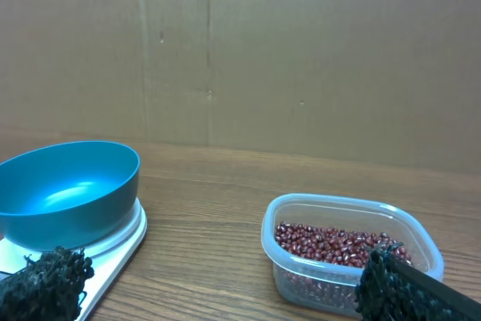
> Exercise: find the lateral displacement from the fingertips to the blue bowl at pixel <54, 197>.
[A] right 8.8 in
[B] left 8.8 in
B
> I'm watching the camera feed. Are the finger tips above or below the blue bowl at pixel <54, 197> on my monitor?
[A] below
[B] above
A
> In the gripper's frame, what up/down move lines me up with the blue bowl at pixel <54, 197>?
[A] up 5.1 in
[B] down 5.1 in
B
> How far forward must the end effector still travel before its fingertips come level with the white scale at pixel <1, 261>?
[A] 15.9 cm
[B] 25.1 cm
A
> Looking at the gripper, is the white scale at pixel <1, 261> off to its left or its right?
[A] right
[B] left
B
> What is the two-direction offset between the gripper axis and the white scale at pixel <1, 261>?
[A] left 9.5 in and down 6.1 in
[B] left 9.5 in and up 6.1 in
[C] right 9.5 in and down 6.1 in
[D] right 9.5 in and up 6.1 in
A
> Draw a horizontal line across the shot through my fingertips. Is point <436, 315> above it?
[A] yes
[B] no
B
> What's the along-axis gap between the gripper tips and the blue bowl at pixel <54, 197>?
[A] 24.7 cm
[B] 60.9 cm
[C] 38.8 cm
A
